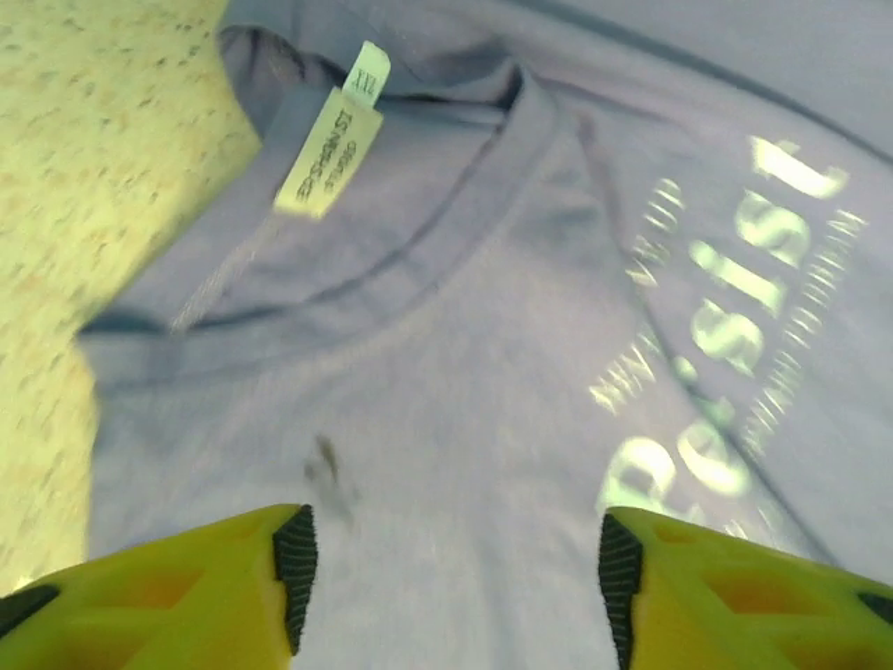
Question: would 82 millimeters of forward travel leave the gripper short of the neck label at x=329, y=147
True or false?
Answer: true

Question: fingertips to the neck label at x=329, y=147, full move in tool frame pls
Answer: Move 0.043 meters left, 0.046 meters up and 0.124 meters forward.

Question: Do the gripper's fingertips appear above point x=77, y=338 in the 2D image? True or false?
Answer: False.

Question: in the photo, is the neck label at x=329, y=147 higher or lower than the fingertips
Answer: In the photo, the neck label at x=329, y=147 appears higher than the fingertips.

